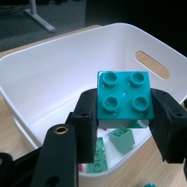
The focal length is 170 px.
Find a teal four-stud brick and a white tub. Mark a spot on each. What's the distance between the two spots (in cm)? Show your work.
Teal four-stud brick: pixel (124, 100), depth ~ 9.8 cm
White tub: pixel (38, 73), depth ~ 25.4 cm
Offset across the image ~ 11.8 cm
Depth offset = 25.4 - 9.8 = 15.6 cm
Distance = sqrt(offset across the image**2 + depth offset**2) = sqrt(11.8**2 + 15.6**2) = 19.6 cm
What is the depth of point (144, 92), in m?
0.101
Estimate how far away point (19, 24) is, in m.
1.667
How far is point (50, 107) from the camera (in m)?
0.321
